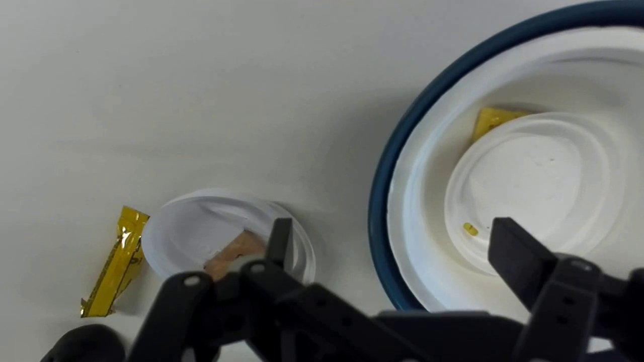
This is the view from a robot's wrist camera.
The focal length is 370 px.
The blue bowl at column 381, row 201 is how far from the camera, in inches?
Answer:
~6.9 inches
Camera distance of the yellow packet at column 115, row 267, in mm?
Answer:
~273 millimetres
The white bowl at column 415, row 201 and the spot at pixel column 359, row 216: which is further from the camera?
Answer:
the spot at pixel column 359, row 216
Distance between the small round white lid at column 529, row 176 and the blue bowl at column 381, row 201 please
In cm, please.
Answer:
~9.8 centimetres
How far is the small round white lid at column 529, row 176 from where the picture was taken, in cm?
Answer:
~21.1 centimetres
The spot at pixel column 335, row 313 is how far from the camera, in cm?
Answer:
~8.7 centimetres
